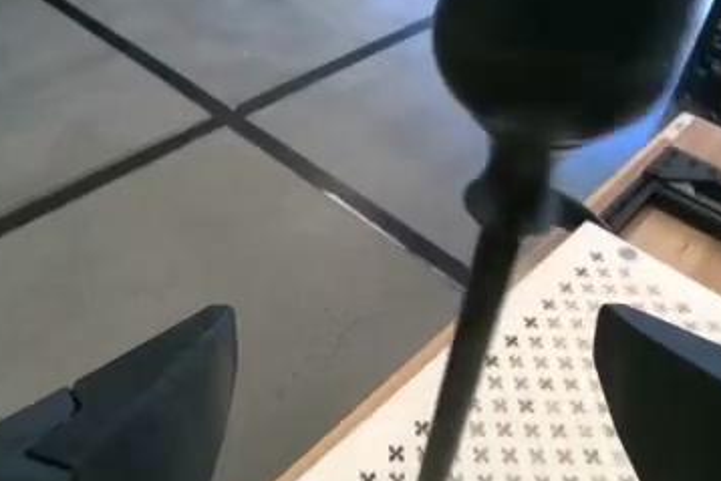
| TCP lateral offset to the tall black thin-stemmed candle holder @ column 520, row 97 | 0.3 inches to the right |
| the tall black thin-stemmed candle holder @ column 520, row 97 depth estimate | 2.7 inches |
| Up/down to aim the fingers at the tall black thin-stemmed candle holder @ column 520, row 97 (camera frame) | Up |
